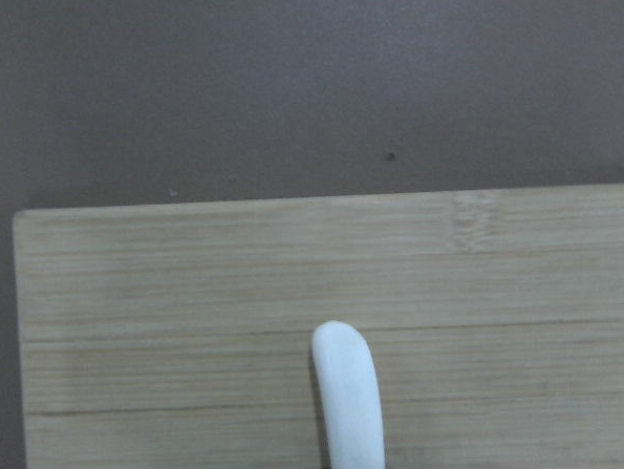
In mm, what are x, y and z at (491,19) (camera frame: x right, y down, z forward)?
(62, -74, 166)

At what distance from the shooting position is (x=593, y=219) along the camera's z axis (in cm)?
15.1

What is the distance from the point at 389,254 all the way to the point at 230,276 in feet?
0.17

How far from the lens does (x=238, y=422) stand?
15.2 cm

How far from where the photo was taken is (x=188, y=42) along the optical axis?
0.551 ft

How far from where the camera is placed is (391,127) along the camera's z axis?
167 millimetres

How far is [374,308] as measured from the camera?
0.498ft

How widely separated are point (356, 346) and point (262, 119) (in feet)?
0.27

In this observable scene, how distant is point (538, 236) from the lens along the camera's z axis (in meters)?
0.15

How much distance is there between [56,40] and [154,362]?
115mm

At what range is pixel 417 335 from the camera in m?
0.15

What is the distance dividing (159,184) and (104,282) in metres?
0.04

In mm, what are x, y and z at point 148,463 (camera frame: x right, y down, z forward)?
(-51, 72, 153)

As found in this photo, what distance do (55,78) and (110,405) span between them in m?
0.11

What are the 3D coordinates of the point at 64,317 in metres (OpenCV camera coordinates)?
(-0.078, 0.026, 0.153)

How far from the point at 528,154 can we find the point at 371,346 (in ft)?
0.28

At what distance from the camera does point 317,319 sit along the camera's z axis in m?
0.15

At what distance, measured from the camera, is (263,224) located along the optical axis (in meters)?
0.15
